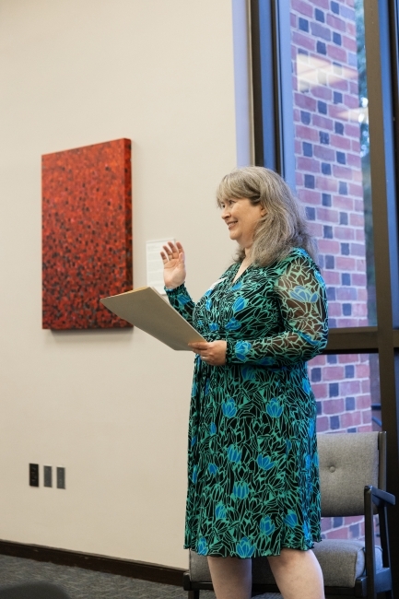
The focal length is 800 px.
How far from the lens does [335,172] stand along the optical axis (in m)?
3.62

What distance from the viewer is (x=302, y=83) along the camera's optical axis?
12.4 ft

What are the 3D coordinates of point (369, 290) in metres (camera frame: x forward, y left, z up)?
(3.47, -0.74, 0.04)

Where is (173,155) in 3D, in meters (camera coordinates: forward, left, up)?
(3.94, 0.13, 0.71)

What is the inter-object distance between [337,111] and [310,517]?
1979 millimetres

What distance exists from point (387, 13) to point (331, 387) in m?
1.64

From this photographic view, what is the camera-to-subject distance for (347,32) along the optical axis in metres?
3.56

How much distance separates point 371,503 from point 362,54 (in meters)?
1.98

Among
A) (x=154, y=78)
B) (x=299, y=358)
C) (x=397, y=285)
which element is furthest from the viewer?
(x=154, y=78)

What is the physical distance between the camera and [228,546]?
2.29 metres

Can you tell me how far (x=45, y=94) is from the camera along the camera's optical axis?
4.47m

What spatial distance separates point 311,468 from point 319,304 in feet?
1.61

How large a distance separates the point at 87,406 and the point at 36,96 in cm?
176

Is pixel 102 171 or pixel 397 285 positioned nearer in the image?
pixel 397 285

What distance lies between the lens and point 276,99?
3840 mm

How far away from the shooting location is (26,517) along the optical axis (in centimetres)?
443

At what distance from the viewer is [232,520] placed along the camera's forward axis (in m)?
2.29

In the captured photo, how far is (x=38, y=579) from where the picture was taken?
3.90 m

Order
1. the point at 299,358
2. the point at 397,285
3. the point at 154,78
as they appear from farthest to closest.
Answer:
the point at 154,78
the point at 397,285
the point at 299,358

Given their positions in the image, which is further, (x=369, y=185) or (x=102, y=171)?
(x=102, y=171)

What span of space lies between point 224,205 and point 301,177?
4.33 ft

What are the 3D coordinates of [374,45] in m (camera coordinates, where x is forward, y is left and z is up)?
(3.39, -0.74, 1.07)
